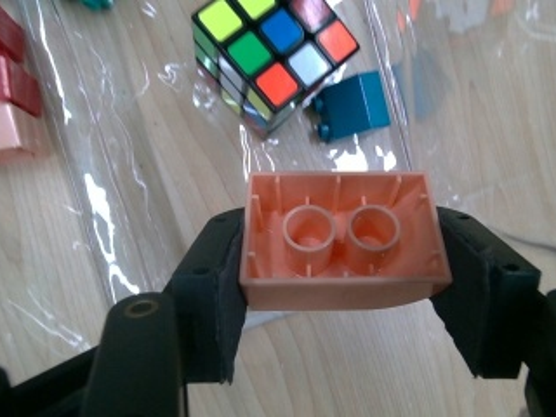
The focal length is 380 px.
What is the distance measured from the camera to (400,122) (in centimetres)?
24.2

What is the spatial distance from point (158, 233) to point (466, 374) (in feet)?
0.729

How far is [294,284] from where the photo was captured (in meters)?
0.081

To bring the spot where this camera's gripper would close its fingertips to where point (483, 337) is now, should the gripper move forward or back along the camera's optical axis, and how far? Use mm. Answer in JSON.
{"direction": "back", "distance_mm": 42}

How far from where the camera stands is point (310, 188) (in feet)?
0.308

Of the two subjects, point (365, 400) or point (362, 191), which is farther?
point (365, 400)

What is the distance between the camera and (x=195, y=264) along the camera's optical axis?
0.073 metres

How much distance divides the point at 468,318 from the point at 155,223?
0.583 feet

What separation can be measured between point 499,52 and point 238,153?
201 millimetres

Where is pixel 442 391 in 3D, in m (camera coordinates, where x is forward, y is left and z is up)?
(0.246, -0.111, -0.124)

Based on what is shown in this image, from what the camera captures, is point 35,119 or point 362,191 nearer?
point 362,191

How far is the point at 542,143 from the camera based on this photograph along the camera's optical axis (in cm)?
26.4

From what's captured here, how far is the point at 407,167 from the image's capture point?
24.2cm

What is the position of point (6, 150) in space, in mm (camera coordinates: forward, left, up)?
(178, 121, 26)

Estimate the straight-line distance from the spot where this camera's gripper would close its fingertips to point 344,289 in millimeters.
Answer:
31

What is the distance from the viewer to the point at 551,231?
0.868 ft

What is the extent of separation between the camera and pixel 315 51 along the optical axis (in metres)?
0.172

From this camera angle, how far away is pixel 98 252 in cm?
21.0

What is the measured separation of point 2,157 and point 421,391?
0.275 meters

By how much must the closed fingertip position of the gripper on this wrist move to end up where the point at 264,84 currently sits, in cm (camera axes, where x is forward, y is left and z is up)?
(5.7, 2.3, 6.2)

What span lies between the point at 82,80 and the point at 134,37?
37 millimetres

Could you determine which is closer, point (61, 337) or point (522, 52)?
point (61, 337)

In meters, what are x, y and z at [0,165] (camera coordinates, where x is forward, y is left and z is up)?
(0.203, 0.140, 0.022)

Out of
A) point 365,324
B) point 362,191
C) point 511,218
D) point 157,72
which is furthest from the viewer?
point 511,218

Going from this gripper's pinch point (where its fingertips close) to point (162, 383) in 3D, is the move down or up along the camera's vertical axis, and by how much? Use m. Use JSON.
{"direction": "down", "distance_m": 0.016}

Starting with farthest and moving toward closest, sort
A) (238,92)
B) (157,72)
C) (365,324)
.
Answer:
(365,324) → (157,72) → (238,92)

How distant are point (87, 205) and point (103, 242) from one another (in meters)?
0.021
